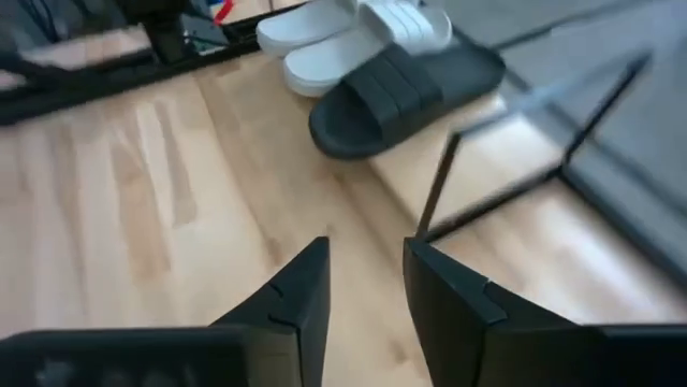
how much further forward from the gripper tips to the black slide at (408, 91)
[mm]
284 mm

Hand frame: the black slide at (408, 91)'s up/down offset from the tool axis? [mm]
up by 24 mm

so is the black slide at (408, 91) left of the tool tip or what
no

